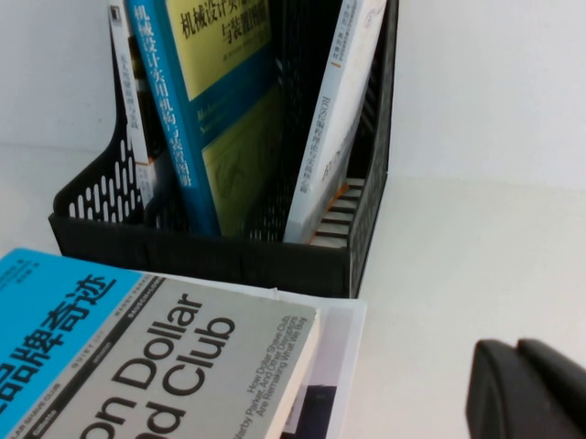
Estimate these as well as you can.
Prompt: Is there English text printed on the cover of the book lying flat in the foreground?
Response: Yes, there is.

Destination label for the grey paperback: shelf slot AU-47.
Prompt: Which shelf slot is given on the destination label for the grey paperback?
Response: Shelf slot AU-47

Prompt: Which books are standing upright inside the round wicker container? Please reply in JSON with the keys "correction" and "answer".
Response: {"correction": "The container is not round wicker; it is an angular holder with slotted sides.", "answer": "A thick blue and yellow book with Chinese text and thinner books with white spines are standing in it."}

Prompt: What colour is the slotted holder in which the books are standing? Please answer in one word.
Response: Black

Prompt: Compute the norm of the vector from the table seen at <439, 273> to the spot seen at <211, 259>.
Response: 8.4 inches

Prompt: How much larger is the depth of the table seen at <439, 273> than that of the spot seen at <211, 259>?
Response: 2.9 inches

